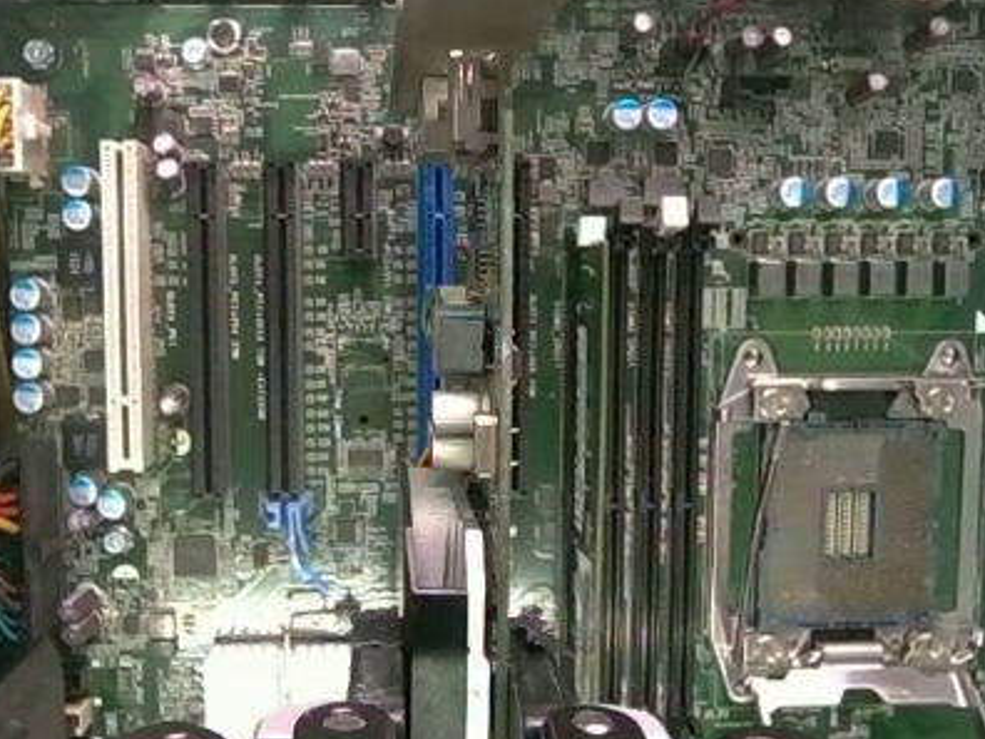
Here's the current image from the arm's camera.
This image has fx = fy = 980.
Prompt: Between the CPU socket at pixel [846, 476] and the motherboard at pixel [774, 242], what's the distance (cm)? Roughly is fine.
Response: 7

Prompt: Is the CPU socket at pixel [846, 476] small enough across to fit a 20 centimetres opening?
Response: yes

